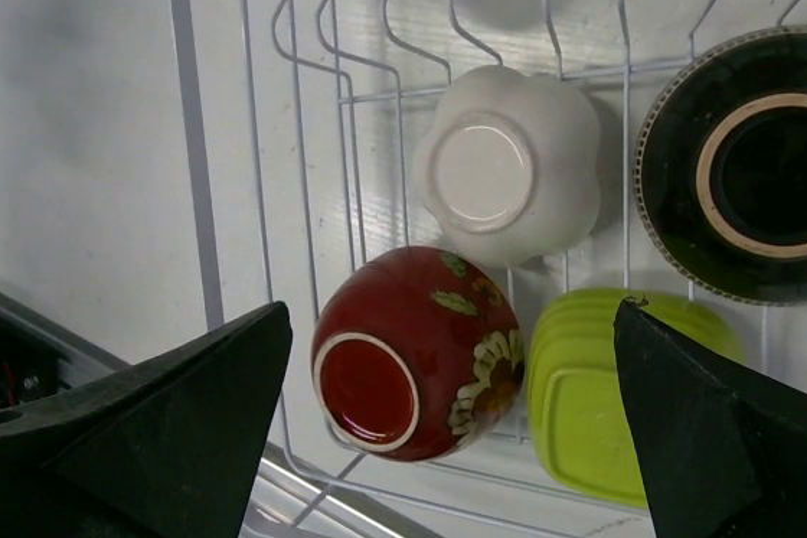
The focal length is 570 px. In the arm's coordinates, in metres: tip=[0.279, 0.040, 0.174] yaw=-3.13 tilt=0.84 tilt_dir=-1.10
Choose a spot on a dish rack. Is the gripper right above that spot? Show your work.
Dish rack: pixel (584, 10)
Spot straight below the gripper: (602, 241)
Error right in the picture ~ -0.012 m
Error up in the picture ~ 0.115 m
Picture right, in the arm's axes = (cos(yaw), sin(yaw)) = (cos(-3.13), sin(-3.13)) = (-1.000, -0.012)
Picture up, in the arm's axes = (-sin(yaw), cos(yaw)) = (0.012, -1.000)
Move = error right * picture right + error up * picture up = -0.012 * (-1.000, -0.012) + 0.115 * (0.012, -1.000) = (0.013, -0.115) m
Goal = tip + move = (0.279, 0.040) + (0.013, -0.115) = (0.292, -0.075) m
Distance to move = sqrt(0.013**2 + (-0.115)**2) = 0.116 m
Lined up (within 0.02 m)? 0.116 >= 0.02, so no
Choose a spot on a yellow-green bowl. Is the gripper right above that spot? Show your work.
Yellow-green bowl: pixel (578, 423)
Spot straight below the gripper: (602, 241)
Error right in the picture ~ 0.007 m (measured parallel to the ground, though from here the point appears left of the landing spot)
Error up in the picture ~ -0.072 m
Picture right, in the arm's axes = (cos(yaw), sin(yaw)) = (cos(-3.13), sin(-3.13)) = (-1.000, -0.012)
Picture up, in the arm's axes = (-sin(yaw), cos(yaw)) = (0.012, -1.000)
Move = error right * picture right + error up * picture up = 0.007 * (-1.000, -0.012) + (-0.072) * (0.012, -1.000) = (-0.008, 0.072) m
Goal = tip + move = (0.279, 0.040) + (-0.008, 0.072) = (0.271, 0.112) m
Distance to move = sqrt((-0.008)**2 + 0.072**2) = 0.072 m
Lined up (within 0.02 m)? 0.072 >= 0.02, so no
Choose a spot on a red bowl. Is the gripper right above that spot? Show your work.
Red bowl: pixel (418, 365)
Spot straight below the gripper: (602, 241)
Error right in the picture ~ -0.061 m
Error up in the picture ~ -0.049 m
Picture right, in the arm's axes = (cos(yaw), sin(yaw)) = (cos(-3.13), sin(-3.13)) = (-1.000, -0.012)
Picture up, in the arm's axes = (-sin(yaw), cos(yaw)) = (0.012, -1.000)
Move = error right * picture right + error up * picture up = -0.061 * (-1.000, -0.012) + (-0.049) * (0.012, -1.000) = (0.060, 0.050) m
Goal = tip + move = (0.279, 0.040) + (0.060, 0.050) = (0.339, 0.090) m
Distance to move = sqrt(0.060**2 + 0.050**2) = 0.078 m
Lined up (within 0.02 m)? 0.078 >= 0.02, so no
